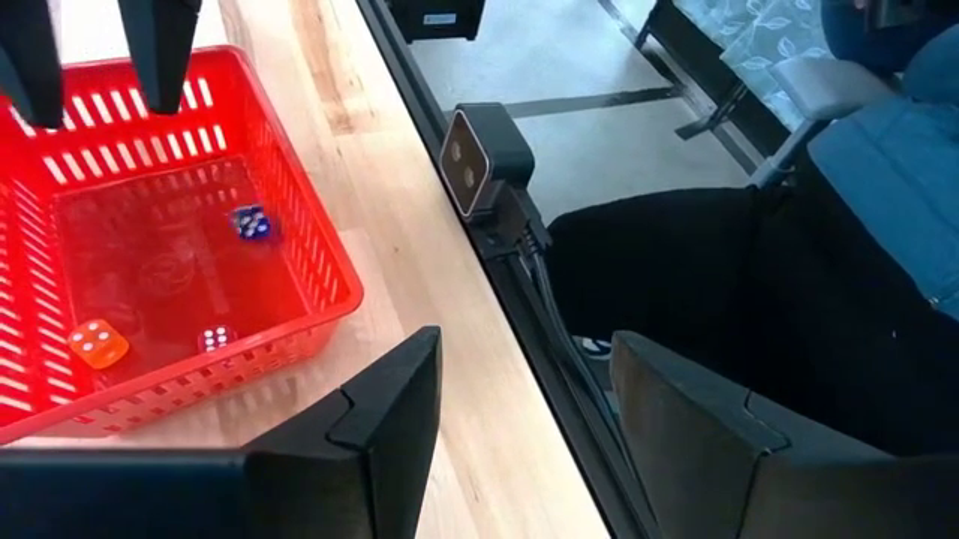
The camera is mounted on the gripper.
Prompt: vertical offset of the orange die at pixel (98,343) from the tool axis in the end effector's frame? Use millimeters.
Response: Go 34 millimeters down.

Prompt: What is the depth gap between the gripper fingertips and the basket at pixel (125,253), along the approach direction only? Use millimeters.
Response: Close to 112 millimeters.

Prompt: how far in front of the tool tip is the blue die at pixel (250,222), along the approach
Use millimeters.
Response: Roughly 135 millimeters ahead of the tips.

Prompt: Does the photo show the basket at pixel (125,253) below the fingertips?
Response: No.

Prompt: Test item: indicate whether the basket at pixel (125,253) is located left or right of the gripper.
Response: Left, as far as I can tell.

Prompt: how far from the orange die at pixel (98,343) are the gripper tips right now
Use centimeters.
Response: About 17.6 centimeters straight-line.

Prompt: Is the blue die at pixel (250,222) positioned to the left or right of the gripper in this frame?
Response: Left, judging by the image.

